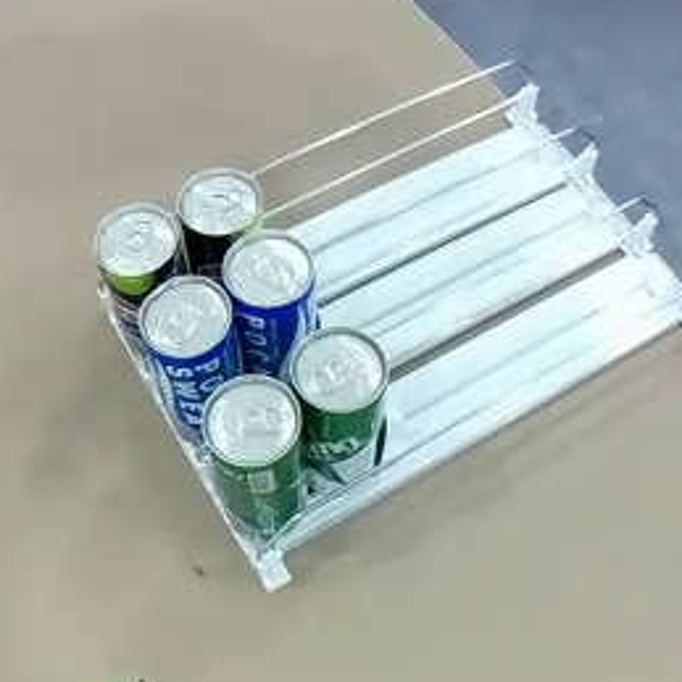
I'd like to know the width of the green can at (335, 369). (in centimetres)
4.2 cm
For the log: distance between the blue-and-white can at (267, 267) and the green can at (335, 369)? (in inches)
3.0 in
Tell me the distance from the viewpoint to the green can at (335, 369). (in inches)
19.7 in
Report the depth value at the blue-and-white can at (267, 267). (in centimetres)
52.2 cm
